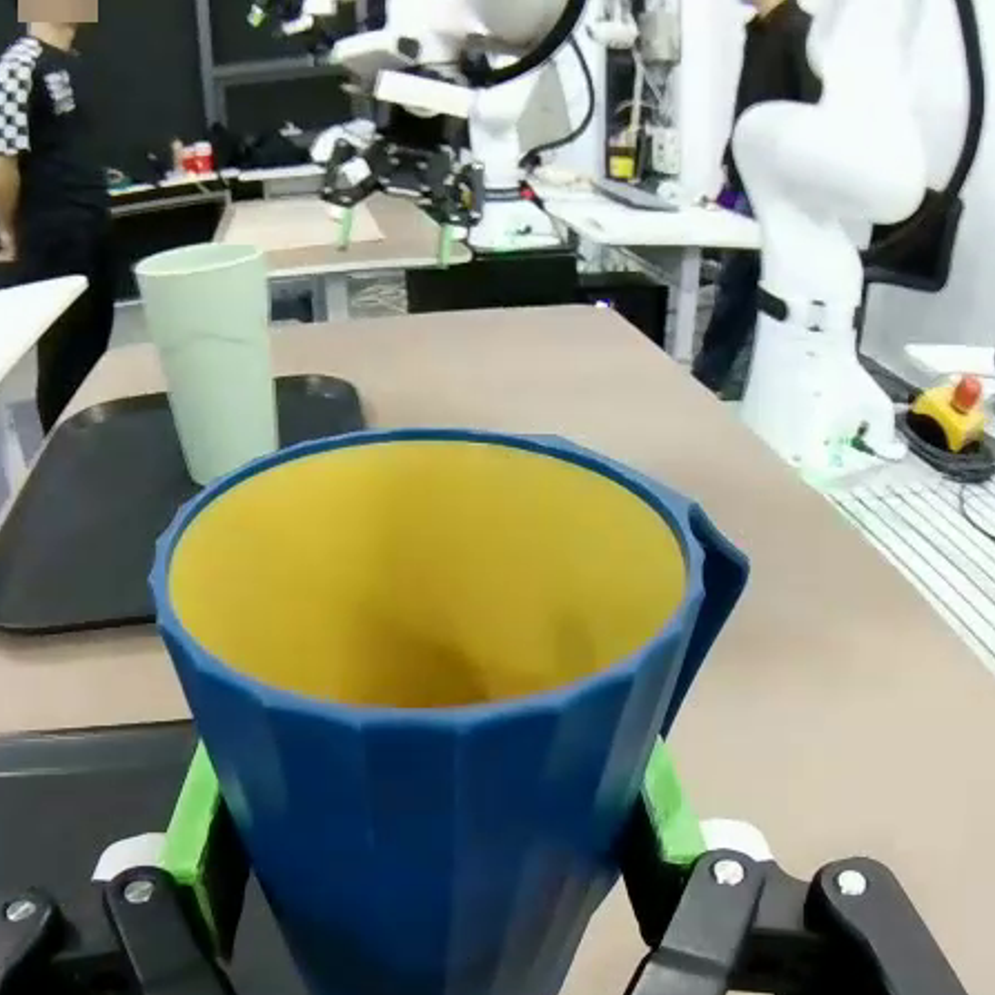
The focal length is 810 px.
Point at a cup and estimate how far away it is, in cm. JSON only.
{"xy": [205, 290], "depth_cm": 48.0}
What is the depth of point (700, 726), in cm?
34.9
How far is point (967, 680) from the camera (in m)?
0.359
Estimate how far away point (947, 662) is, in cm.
37.3
